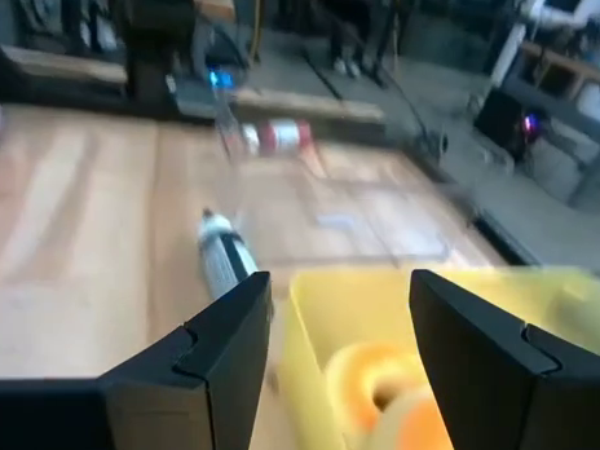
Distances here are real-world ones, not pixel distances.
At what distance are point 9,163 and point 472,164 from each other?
10.219 feet

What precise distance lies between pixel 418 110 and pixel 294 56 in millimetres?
1340

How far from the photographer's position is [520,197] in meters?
2.773

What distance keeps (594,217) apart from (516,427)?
335.0 centimetres

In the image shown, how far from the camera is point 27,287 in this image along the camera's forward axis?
27.5cm

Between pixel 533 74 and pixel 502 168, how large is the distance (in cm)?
80.0

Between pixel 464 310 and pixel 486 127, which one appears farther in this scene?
pixel 486 127

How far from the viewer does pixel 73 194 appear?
366 mm

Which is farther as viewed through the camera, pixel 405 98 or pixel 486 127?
pixel 405 98

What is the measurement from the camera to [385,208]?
1.547 ft

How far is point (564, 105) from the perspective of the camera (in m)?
2.905

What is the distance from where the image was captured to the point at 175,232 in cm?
35.6

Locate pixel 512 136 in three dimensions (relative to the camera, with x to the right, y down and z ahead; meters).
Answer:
(1.559, -0.650, 3.026)

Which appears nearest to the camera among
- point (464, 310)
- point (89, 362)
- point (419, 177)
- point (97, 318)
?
point (464, 310)

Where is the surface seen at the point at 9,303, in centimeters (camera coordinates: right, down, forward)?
(-17.9, 4.8, 26.3)

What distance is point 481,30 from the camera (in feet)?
13.241

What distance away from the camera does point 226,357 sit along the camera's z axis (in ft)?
0.222
